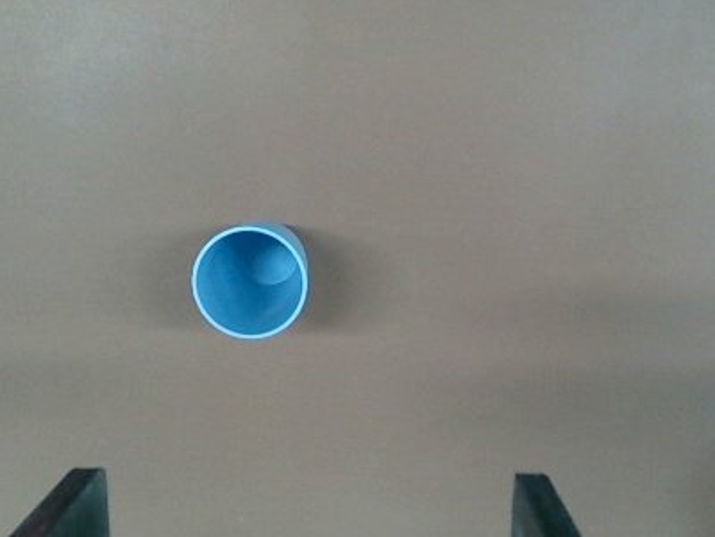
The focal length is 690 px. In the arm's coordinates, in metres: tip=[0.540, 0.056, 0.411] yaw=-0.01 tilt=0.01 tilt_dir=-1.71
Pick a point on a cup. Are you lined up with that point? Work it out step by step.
Cup: pixel (252, 271)
Spot straight below the gripper: (345, 246)
Gap right in the picture ~ -0.076 m
Gap up in the picture ~ -0.019 m
Picture right, in the arm's axes = (cos(yaw), sin(yaw)) = (cos(-0.01), sin(-0.01)) = (1.000, -0.010)
Picture up, in the arm's axes = (-sin(yaw), cos(yaw)) = (0.010, 1.000)
Move = gap right * picture right + gap up * picture up = -0.076 * (1.000, -0.010) + (-0.019) * (0.010, 1.000) = (-0.076, -0.018) m
Target = tip + move = (0.540, 0.056) + (-0.076, -0.018) = (0.464, 0.038) m
Length of the move = sqrt((-0.076)**2 + (-0.018)**2) = 0.078 m
Lined up (within 0.02 m)? 0.078 >= 0.02, so no
